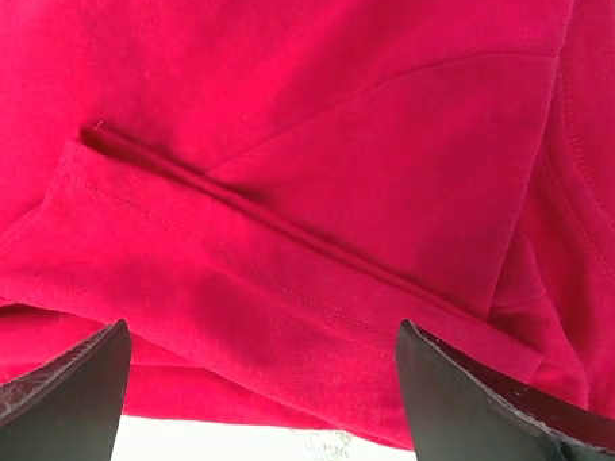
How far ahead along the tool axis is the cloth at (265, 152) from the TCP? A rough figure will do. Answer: about 6 cm
